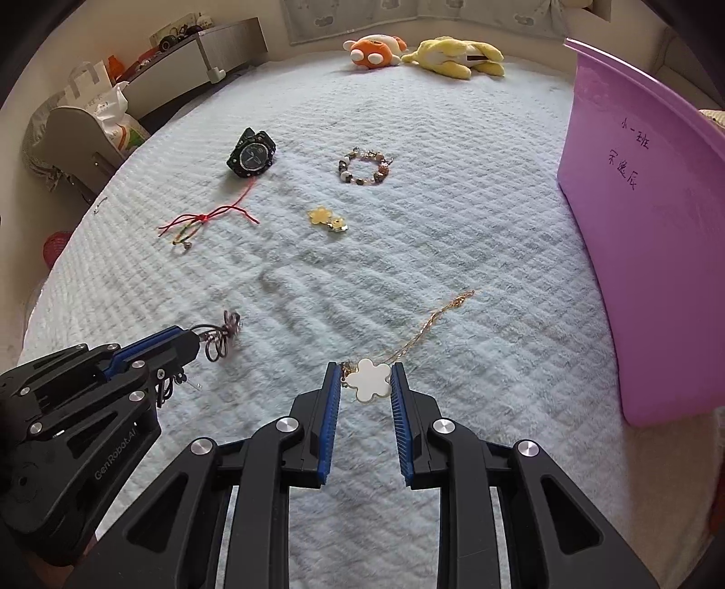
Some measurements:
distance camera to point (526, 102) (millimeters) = 379
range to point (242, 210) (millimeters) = 267
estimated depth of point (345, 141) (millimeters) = 318
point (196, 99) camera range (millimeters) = 635
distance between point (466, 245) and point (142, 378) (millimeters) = 235
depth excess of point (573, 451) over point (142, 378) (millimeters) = 40
